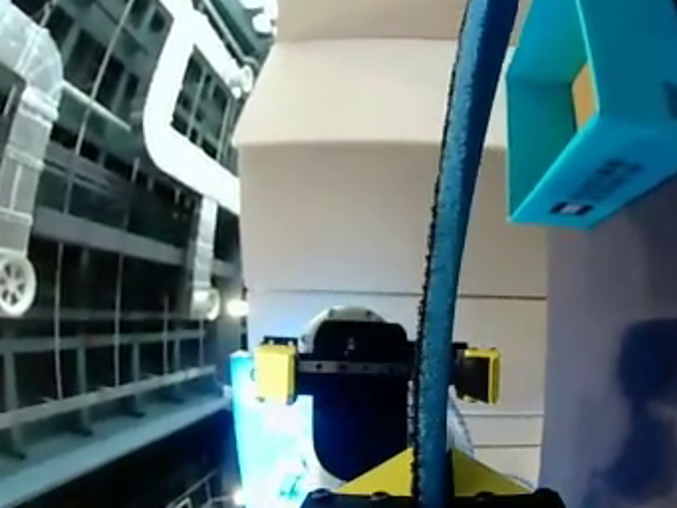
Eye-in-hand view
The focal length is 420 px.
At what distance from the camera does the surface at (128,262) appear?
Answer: Approximately 5.55 m.
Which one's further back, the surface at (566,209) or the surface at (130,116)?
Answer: The surface at (130,116).
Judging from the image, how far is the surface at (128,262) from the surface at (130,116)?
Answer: Approximately 2.03 m.
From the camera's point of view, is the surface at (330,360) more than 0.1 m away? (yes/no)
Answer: Yes.
